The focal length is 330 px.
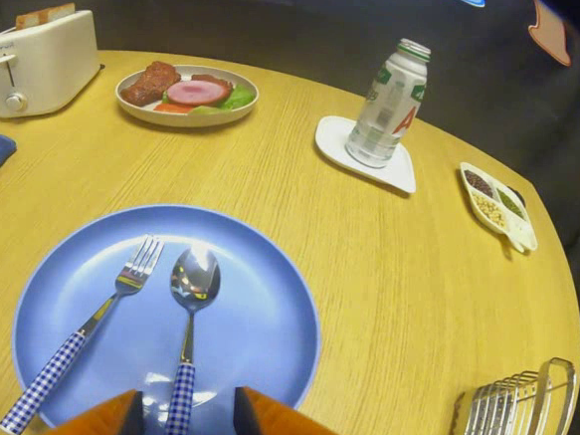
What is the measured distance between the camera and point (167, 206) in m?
0.24

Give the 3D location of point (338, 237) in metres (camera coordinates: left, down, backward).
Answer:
(-0.048, 0.020, -0.314)

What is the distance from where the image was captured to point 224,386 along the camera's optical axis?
17.7cm

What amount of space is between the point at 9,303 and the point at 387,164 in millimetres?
459

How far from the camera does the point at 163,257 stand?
23.5 centimetres

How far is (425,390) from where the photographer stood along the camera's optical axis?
0.717 feet

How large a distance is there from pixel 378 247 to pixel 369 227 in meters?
0.03

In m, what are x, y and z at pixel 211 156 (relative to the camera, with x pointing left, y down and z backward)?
(0.085, -0.080, -0.358)

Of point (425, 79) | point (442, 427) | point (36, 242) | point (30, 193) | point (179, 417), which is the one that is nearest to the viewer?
point (179, 417)

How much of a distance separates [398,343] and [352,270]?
8.5 cm

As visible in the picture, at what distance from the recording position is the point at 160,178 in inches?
12.25

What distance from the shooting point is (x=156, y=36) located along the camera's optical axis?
1.932 ft

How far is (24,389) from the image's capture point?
0.11 metres

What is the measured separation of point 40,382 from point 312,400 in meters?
0.18

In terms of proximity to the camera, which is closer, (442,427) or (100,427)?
(100,427)

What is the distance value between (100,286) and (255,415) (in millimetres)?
160

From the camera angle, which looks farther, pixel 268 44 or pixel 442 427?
pixel 268 44

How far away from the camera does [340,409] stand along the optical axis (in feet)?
0.63

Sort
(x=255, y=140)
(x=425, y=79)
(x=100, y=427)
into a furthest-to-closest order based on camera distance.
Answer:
(x=255, y=140) > (x=425, y=79) > (x=100, y=427)

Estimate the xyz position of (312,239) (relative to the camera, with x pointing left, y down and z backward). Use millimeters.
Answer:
(-22, 22, -303)

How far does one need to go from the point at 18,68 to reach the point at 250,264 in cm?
41.9

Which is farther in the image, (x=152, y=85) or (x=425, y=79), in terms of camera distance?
(x=152, y=85)

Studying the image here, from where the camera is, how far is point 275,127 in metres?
0.44
